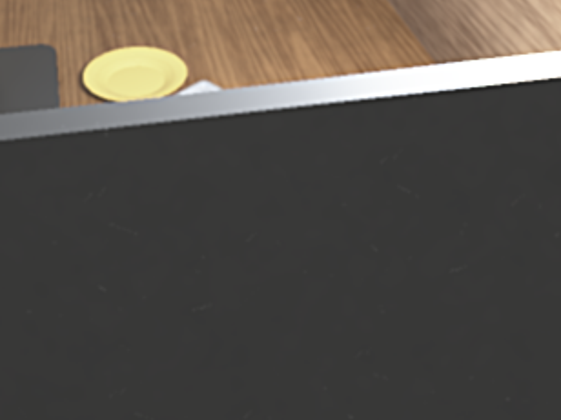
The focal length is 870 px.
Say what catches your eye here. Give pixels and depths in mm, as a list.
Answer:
- plate [135, 73]: 1194 mm

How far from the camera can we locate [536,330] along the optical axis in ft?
1.801

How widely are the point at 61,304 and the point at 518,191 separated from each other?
0.798 feet

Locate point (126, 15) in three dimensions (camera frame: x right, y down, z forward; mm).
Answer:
(-240, -304, 1331)

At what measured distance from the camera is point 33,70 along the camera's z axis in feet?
3.875

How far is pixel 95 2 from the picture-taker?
1.360 m

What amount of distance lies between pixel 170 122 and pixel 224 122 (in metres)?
0.025

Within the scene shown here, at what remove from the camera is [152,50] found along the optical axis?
4.008 feet

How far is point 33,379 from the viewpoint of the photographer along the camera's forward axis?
0.468 meters

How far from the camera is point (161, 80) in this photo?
118.1cm

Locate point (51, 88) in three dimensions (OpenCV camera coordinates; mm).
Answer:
(-308, -164, 1148)

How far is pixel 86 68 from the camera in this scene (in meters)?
1.178

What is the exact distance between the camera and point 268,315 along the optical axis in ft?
1.579
